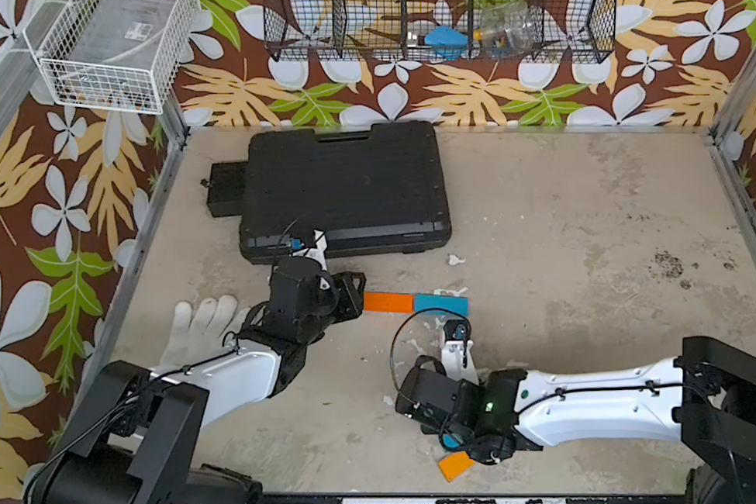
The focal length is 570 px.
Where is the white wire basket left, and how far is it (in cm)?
(113, 37), 86.4 cm
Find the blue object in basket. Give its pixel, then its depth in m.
(449, 43), 0.961 m
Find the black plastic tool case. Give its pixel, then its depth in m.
(383, 188), 1.032 m
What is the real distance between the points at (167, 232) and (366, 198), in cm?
39.3
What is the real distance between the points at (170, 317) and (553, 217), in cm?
70.3
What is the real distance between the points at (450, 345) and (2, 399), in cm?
59.1
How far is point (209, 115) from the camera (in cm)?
124.9
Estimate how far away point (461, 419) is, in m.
0.64
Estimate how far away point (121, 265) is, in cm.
105.5
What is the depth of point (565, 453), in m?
0.83
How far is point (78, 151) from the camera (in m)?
0.91
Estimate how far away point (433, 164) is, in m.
1.08
